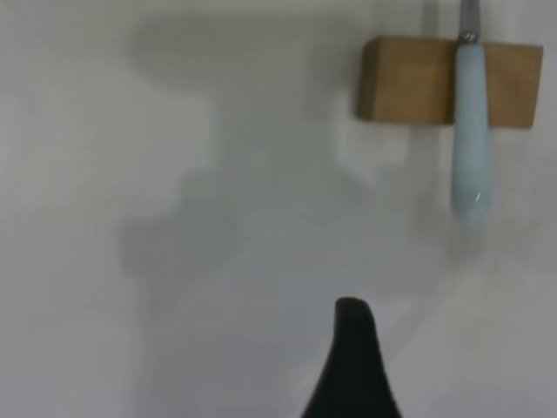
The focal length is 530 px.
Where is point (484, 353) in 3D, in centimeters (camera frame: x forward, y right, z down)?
(26.0, 9.7, 6.7)

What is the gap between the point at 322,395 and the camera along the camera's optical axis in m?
0.086

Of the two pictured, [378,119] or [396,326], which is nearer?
[378,119]

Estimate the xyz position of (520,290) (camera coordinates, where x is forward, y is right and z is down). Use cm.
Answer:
(25.5, 11.2, 3.6)

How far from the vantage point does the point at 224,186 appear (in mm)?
239

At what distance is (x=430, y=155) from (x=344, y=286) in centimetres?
7.2

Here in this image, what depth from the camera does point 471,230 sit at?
0.815ft

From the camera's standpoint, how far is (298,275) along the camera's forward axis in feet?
0.814

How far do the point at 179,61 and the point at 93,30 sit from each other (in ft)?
0.121

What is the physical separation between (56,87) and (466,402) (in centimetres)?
24.0

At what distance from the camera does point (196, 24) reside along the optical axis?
0.226m

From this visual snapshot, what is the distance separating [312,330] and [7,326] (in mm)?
139

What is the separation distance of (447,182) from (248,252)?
96 mm

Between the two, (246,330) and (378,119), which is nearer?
(378,119)

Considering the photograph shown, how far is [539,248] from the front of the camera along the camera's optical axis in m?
0.252

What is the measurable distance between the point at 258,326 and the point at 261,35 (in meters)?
0.132

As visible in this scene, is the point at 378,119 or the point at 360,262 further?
the point at 360,262

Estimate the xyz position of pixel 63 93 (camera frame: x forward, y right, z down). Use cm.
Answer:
(22.8, -9.4, -5.2)

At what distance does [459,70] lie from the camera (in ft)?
0.641

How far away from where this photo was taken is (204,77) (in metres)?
0.230

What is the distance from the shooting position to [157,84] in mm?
229
